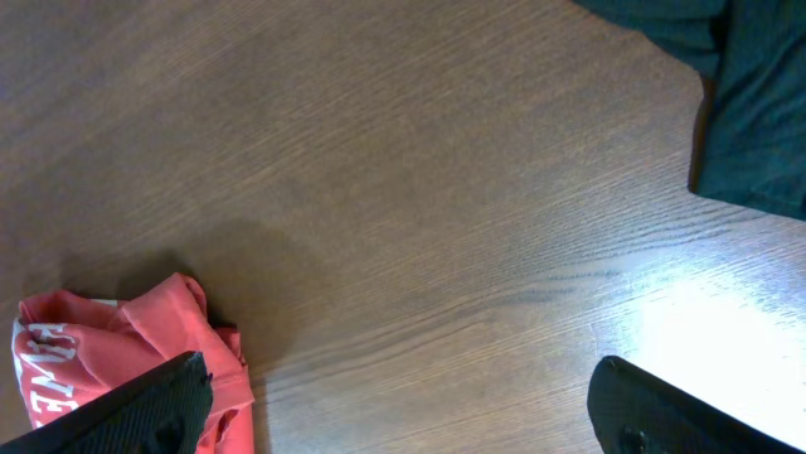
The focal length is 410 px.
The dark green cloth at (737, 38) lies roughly 11 in from the fingertips.
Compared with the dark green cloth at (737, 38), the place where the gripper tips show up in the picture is lower.
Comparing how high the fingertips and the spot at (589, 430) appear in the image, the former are higher.
